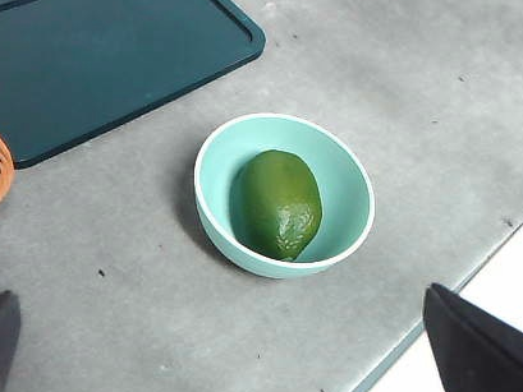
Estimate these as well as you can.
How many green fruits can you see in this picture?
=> There is one green fruit.
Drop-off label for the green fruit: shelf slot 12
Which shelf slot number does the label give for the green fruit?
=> Shelf slot 12
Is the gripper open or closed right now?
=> The gripper is open.
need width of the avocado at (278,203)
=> Approximately 2.1 inches.
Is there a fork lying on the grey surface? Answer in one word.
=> No
